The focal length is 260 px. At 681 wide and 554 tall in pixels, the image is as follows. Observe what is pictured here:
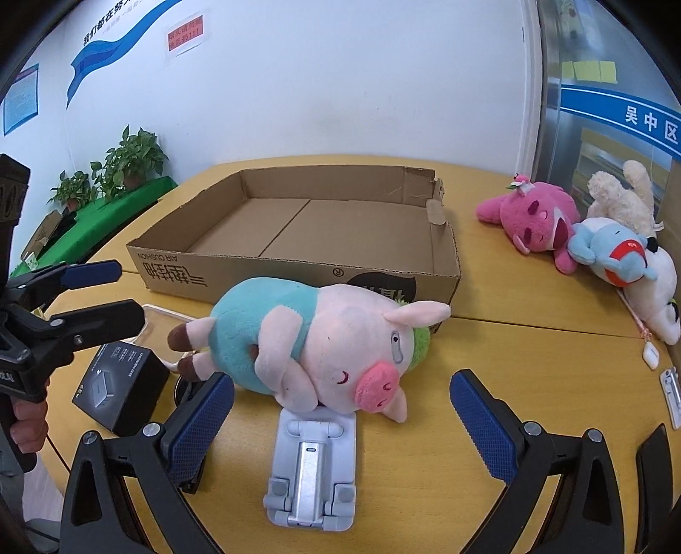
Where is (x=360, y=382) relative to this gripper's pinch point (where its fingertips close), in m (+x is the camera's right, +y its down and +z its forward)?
(0.012, 0.019, 0.033)

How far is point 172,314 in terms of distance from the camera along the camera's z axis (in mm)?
303

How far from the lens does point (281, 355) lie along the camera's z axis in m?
0.16

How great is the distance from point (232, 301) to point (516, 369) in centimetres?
28.0

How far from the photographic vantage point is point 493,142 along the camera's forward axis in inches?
28.23

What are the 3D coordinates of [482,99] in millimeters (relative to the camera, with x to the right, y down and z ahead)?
(496, -690, 618)

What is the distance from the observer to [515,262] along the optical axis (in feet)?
1.19

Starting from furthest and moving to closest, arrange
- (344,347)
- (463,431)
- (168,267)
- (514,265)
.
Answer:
(514,265)
(168,267)
(463,431)
(344,347)

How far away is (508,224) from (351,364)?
1.335 ft

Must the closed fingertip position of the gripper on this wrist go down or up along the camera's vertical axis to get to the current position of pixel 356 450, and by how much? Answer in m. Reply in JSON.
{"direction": "down", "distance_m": 0.088}

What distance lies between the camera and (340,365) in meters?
0.16

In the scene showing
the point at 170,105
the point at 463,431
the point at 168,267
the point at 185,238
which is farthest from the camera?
the point at 170,105

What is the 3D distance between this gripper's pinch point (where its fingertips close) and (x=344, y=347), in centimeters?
3.1

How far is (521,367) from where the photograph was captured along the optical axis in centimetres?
22.7

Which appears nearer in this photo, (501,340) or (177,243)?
(501,340)

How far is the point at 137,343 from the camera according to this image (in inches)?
10.59

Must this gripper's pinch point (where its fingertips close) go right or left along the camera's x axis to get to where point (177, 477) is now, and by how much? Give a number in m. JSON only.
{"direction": "left", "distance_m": 0.051}

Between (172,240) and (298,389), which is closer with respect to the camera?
(298,389)

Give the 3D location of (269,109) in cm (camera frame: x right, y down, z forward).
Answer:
(-28.0, -73.7, 81.3)

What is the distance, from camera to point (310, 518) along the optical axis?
12.7 cm

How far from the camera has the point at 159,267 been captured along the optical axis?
293mm

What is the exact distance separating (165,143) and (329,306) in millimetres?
1427

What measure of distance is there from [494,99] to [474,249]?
2.365ft

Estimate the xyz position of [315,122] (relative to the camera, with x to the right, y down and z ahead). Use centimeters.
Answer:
(-9.5, -66.0, 82.8)

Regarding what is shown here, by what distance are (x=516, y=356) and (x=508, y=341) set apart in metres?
0.02

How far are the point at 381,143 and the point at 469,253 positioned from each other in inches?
26.75
